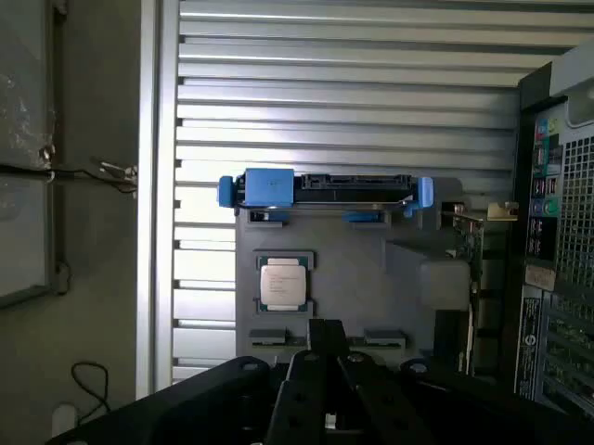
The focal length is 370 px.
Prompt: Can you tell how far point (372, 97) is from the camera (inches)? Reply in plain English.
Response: In this image, the depth of point (372, 97) is roughly 13.9 in.

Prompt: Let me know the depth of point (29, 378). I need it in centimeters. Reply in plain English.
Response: Seen from the camera, point (29, 378) lies at a depth of 125.8 cm.

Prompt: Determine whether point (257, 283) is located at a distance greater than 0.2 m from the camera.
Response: Yes.

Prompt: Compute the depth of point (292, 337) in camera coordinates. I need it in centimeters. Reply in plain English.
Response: Looking through the camera, point (292, 337) is about 35.3 cm away.

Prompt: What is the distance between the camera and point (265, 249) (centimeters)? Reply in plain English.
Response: From the viewpoint of this photo, point (265, 249) is 34.7 cm away.

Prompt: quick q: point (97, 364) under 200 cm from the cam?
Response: Yes.

